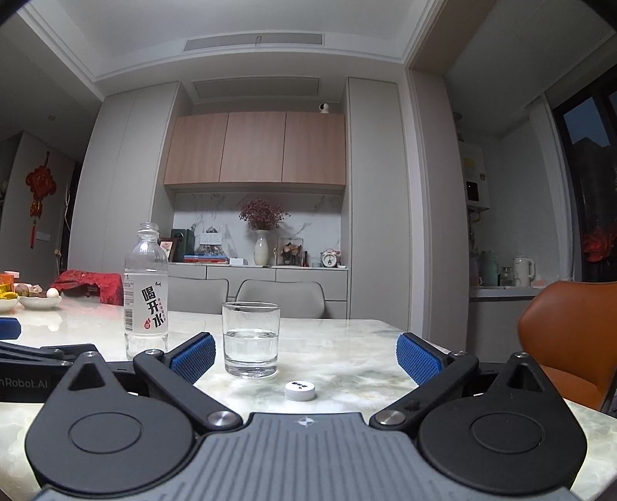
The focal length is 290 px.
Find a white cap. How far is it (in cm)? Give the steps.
Location: (296, 390)
Edges: (284, 390), (315, 390)
Size in pixels = 315 − 284 = 31 px
True size ≈ 2.9 cm
Depth = focal length × true size / size in pixels = 290 × 2.9 / 31 = 27.1 cm
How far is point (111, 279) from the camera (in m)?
1.228
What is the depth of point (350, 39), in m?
1.523
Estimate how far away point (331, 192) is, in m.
1.958
